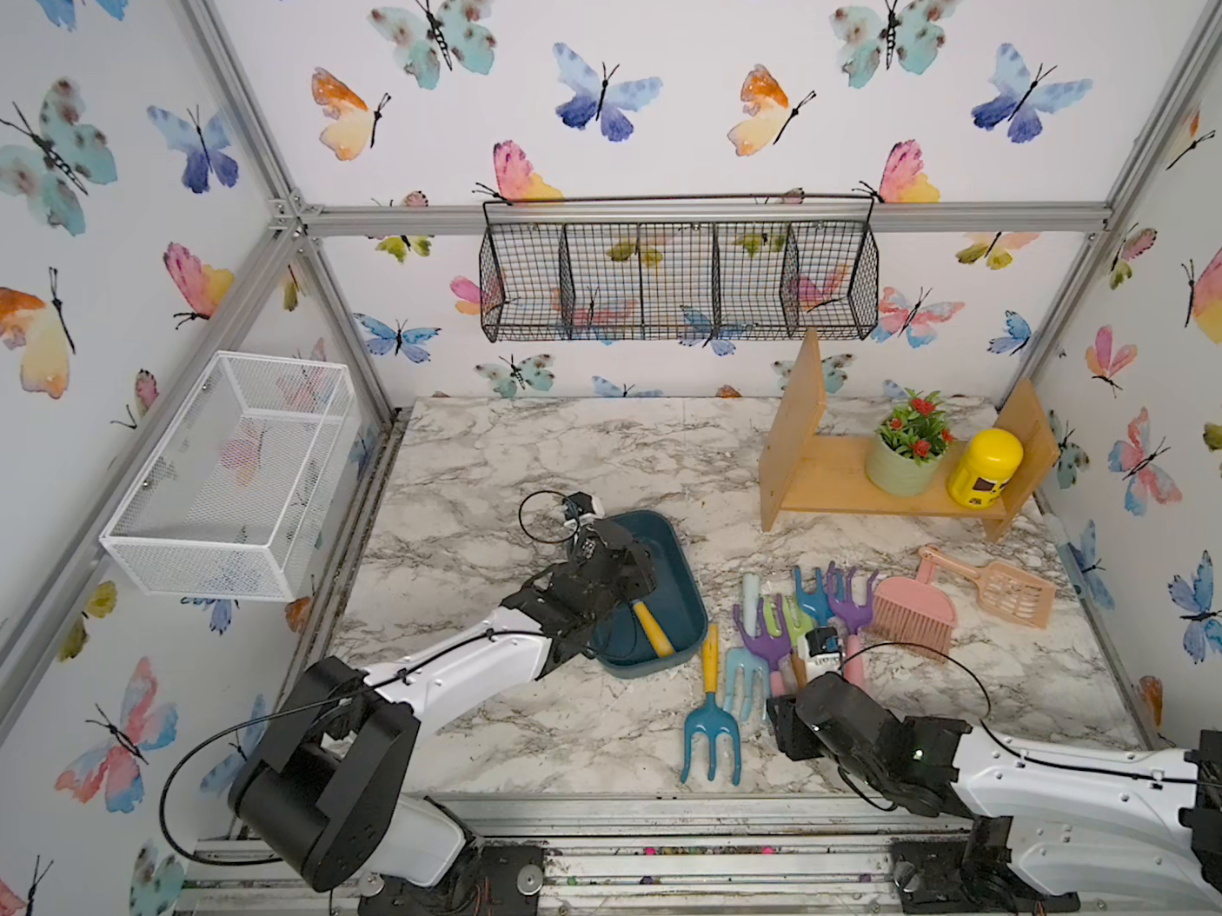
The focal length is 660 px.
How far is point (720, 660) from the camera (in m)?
0.917
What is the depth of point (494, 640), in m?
0.573
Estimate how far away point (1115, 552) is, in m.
1.030
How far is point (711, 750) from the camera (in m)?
0.836
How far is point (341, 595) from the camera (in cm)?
102.0
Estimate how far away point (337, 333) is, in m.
1.086
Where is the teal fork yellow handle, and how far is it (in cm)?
(712, 723), 85.2 cm
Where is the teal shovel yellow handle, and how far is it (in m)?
(662, 647), 0.911 m
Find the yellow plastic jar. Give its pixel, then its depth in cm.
(994, 456), 92.3 cm
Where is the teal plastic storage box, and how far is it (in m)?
(678, 603), 0.966 m
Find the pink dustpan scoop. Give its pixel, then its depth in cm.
(1029, 600), 98.2 cm
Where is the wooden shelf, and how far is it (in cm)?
(803, 471), 104.7 cm
